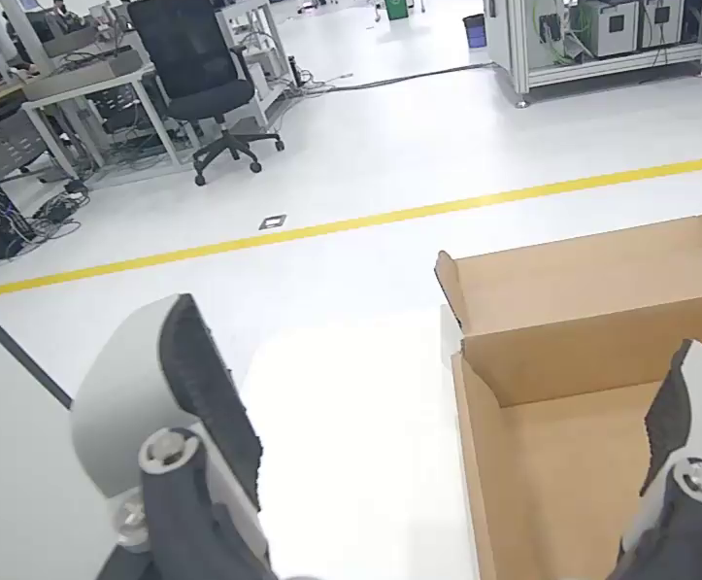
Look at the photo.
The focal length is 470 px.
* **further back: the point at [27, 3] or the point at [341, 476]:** The point at [27, 3]
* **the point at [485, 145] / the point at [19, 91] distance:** 3.3 meters
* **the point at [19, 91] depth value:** 3.6 meters
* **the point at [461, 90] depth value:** 3.3 meters
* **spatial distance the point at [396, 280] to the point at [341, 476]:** 1.4 meters
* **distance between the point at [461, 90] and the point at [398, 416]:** 3.3 meters
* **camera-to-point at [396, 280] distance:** 1.8 meters
